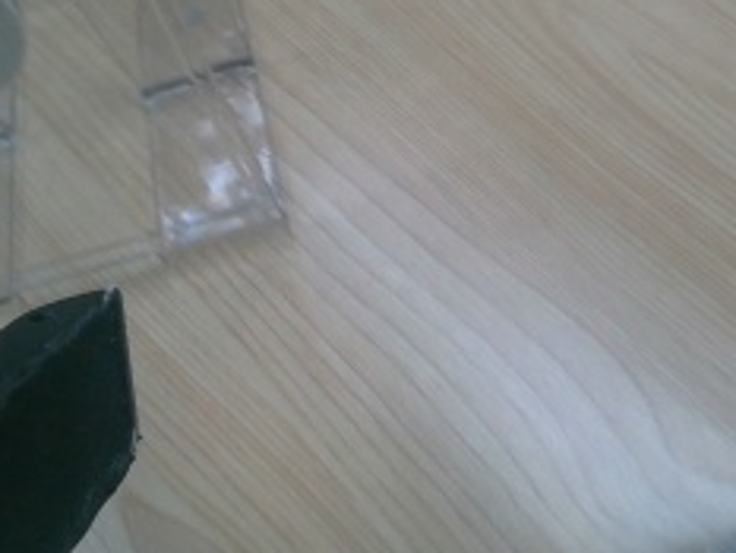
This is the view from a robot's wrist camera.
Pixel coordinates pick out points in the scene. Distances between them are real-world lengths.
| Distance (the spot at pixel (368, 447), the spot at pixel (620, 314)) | 87 millimetres |
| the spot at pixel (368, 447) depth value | 201 millimetres |
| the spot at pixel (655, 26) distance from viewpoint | 256 millimetres |
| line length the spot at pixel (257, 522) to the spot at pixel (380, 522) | 35 millimetres |
